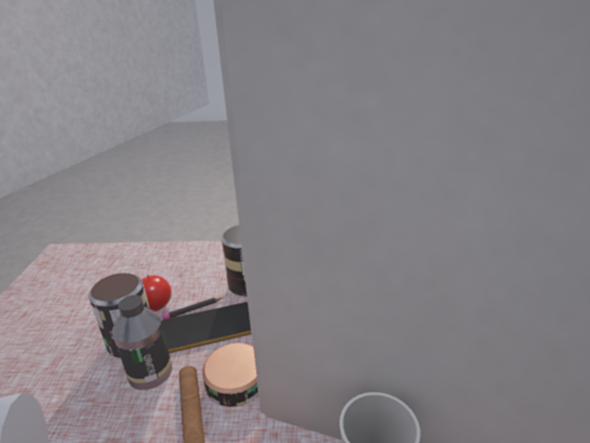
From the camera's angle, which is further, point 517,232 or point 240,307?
point 240,307

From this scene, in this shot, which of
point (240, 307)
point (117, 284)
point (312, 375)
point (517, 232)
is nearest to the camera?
point (517, 232)

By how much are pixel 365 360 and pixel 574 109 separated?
0.290m

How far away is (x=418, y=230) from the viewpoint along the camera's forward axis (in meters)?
0.345

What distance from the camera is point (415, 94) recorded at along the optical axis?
0.296 meters

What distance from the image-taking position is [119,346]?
1.807ft

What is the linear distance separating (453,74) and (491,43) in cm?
2.8

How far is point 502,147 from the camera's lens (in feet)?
0.961

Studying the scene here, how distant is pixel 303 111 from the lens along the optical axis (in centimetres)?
33.0

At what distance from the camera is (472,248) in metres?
0.336

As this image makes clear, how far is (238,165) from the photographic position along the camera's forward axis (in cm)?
37.8

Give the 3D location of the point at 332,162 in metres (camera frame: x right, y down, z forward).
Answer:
(0.030, -0.048, 0.342)

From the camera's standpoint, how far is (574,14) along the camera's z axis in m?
0.246

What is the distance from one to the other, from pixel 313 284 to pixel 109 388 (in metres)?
0.371

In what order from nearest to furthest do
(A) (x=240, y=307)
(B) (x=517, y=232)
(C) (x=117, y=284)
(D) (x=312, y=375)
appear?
(B) (x=517, y=232), (D) (x=312, y=375), (C) (x=117, y=284), (A) (x=240, y=307)

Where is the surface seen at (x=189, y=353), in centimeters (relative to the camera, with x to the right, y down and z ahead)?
(-15.9, 20.0, 64.0)

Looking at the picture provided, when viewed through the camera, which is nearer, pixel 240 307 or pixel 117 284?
pixel 117 284

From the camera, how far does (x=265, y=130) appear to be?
348 mm

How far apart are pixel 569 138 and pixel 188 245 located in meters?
0.758

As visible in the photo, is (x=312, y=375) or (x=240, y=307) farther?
(x=240, y=307)

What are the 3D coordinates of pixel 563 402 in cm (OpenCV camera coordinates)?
(23.8, 16.0, 37.7)

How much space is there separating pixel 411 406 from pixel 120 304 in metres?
0.372

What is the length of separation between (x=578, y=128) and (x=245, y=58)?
23.6 cm
